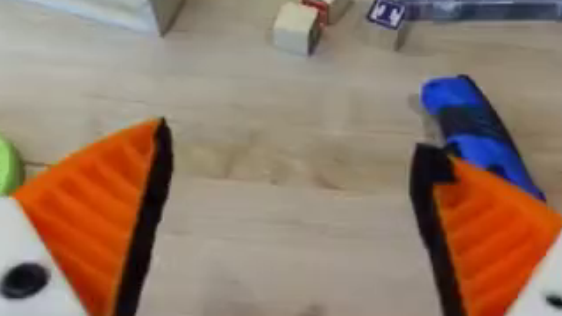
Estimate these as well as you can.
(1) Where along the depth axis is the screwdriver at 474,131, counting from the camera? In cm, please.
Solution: 46.3 cm
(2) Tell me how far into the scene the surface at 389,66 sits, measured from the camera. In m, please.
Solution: 0.534 m
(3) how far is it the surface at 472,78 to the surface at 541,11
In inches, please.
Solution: 3.4 in
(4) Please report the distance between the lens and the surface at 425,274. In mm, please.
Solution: 455 mm
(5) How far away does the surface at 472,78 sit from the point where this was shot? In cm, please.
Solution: 52.6 cm
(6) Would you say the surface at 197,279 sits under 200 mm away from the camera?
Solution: no
